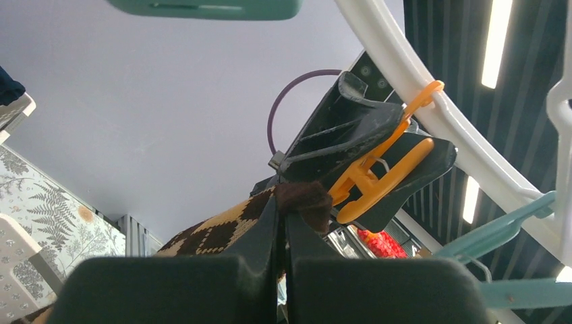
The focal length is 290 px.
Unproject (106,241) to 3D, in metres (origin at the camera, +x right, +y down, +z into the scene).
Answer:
(-0.411, 0.173, 0.653)

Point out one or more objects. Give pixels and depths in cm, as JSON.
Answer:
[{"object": "long white ceiling light strips", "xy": [495, 40], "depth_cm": 191.0}]

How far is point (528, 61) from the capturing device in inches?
72.71

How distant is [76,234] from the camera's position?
576 mm

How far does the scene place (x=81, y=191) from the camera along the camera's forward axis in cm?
69.9

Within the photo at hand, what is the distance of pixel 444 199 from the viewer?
11.800 ft

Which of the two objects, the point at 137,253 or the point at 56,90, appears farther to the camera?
the point at 137,253

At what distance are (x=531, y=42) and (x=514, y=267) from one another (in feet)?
8.867

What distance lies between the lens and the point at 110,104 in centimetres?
64.6

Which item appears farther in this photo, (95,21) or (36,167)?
(36,167)

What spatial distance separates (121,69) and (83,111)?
126mm

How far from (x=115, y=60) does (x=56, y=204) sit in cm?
31.6

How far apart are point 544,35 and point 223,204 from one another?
6.839 ft

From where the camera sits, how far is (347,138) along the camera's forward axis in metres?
0.154

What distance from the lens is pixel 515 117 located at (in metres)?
2.118

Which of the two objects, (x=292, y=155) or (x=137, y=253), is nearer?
(x=292, y=155)

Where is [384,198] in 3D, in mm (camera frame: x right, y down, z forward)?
(52, 18, 155)

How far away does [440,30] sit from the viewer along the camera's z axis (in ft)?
7.417
